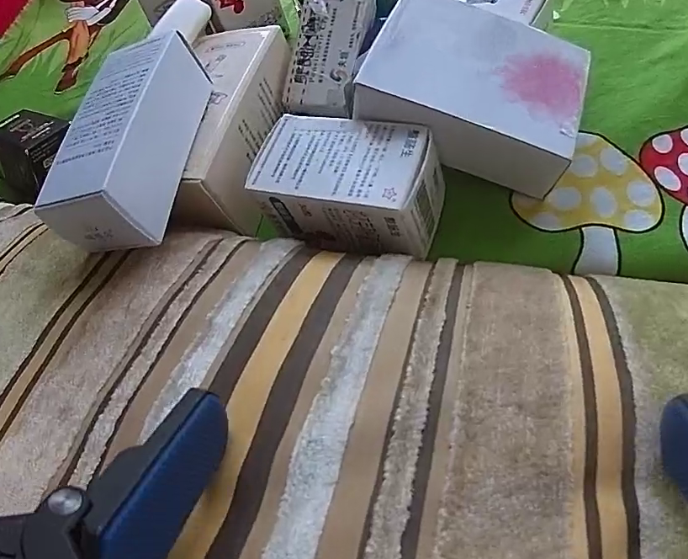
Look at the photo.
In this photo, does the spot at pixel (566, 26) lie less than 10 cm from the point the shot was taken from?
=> no
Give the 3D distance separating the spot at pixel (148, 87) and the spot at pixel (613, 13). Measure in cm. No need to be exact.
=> Straight line: 25 cm.
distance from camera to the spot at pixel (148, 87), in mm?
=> Maybe 175 mm.
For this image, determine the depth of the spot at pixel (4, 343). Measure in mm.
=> Around 164 mm.
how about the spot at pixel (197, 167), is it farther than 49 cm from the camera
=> no
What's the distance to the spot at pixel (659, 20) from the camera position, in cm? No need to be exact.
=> I'd estimate 23 cm.
